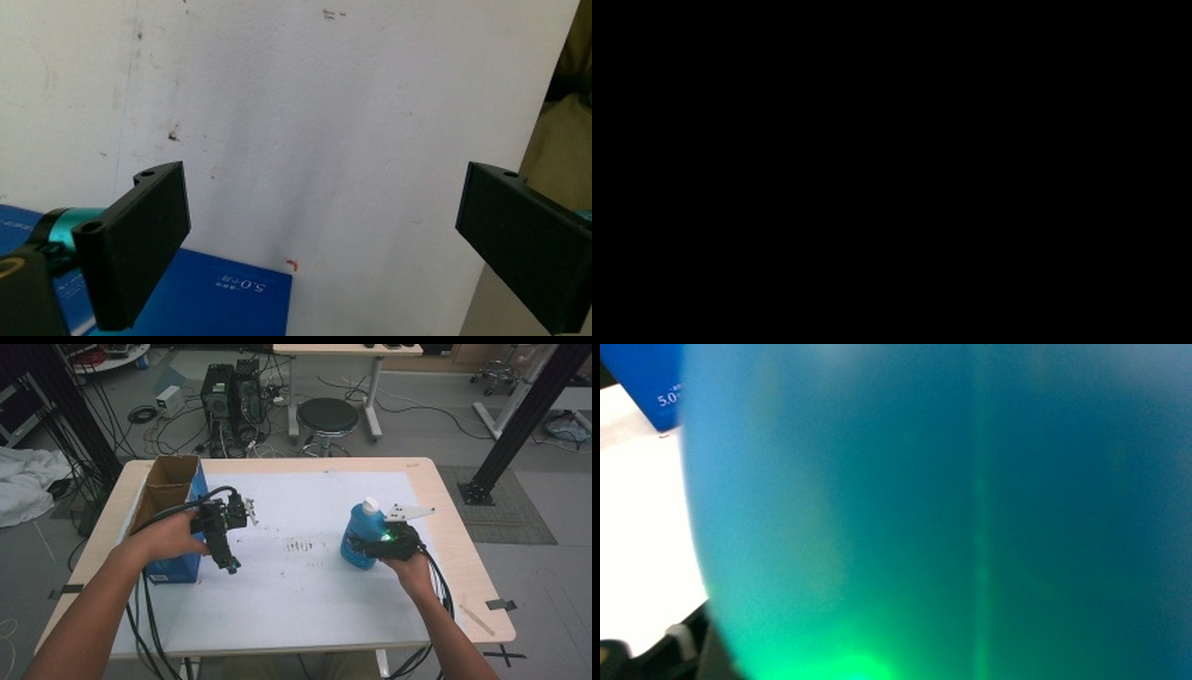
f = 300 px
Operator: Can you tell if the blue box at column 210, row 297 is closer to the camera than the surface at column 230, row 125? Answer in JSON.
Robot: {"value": true}
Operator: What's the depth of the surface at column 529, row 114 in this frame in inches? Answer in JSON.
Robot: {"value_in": 8.5}
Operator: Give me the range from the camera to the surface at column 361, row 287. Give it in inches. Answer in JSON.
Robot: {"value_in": 9.5}
